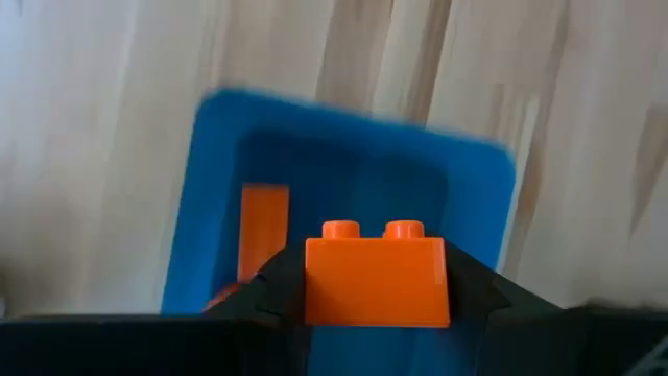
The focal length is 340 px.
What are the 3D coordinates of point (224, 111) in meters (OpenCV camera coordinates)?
(-0.063, -0.045, 0.192)

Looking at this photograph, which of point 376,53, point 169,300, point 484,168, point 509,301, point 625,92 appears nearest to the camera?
point 509,301

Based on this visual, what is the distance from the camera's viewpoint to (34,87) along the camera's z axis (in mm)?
226

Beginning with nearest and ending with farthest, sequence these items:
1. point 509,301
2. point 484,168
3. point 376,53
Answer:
point 509,301
point 484,168
point 376,53

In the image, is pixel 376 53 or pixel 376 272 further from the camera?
pixel 376 53

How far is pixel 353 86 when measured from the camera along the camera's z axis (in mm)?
248

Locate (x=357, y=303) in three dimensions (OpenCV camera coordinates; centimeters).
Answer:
(0.5, 2.5, 7.7)

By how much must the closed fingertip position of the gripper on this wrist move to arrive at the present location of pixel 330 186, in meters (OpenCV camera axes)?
(-0.014, -0.023, 0.141)

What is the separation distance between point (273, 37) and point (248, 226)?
13.5 centimetres

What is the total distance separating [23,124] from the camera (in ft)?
0.743

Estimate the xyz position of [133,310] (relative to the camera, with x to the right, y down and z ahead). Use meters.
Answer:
(-0.145, 0.085, 0.240)

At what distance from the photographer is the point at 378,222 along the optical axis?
10.03 inches

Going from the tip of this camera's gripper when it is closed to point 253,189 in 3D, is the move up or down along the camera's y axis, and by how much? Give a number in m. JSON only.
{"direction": "up", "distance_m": 0.020}

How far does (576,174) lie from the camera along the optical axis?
269mm

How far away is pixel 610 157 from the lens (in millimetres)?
272

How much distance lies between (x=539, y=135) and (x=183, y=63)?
0.273m

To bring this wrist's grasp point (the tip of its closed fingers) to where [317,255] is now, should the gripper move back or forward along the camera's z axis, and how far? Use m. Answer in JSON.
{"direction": "back", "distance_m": 0.029}

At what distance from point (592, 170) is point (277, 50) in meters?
0.265

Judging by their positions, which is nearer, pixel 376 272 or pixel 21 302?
pixel 376 272

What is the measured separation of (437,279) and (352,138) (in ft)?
0.580

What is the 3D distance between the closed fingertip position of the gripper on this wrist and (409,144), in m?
0.135

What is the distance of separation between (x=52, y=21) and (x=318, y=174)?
20.7cm

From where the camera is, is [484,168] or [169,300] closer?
[169,300]

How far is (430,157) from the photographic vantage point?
0.247 metres

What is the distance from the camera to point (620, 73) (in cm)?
26.9

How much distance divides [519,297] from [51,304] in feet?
0.966

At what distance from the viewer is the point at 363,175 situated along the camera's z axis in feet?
0.827
